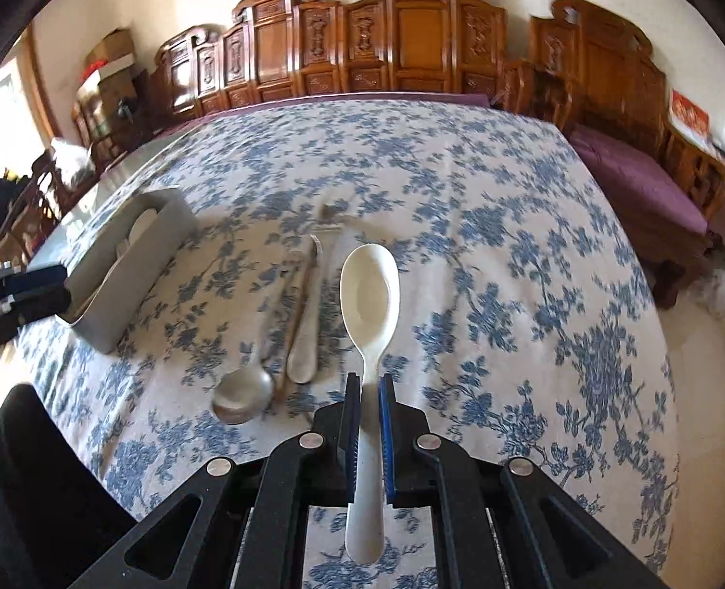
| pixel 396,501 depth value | 63 mm |
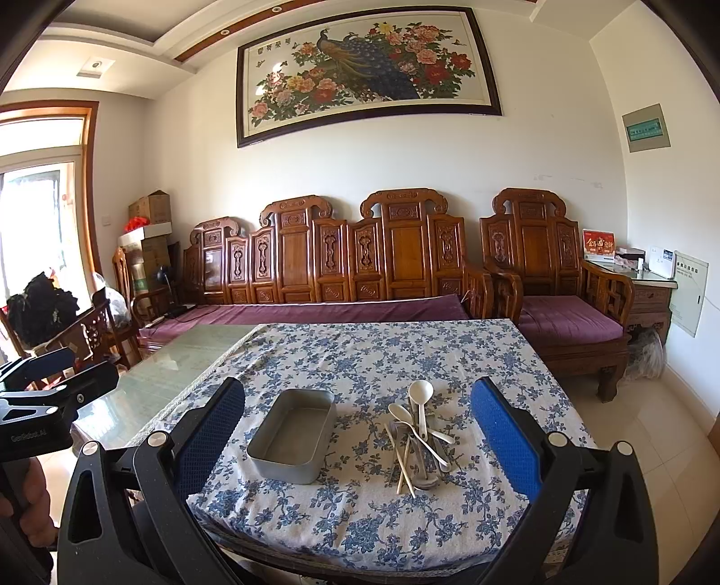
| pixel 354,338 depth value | 918 mm |
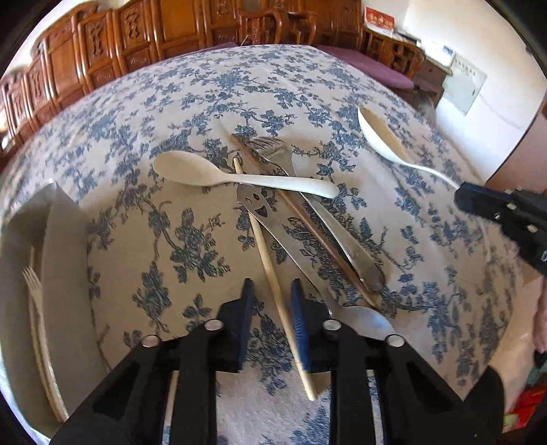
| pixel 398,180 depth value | 186 mm |
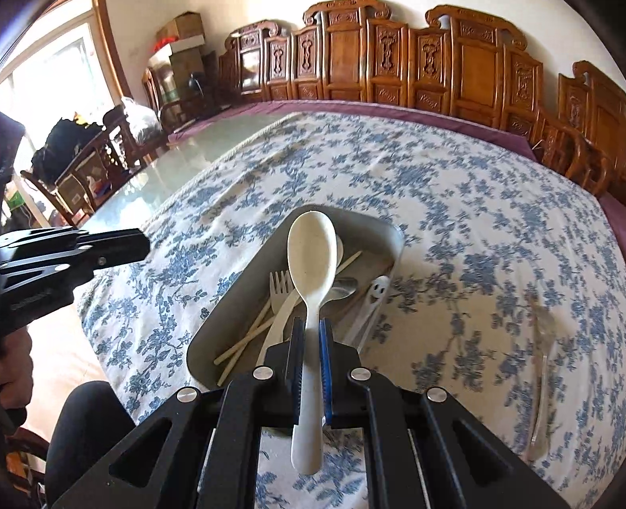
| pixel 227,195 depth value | 404 mm |
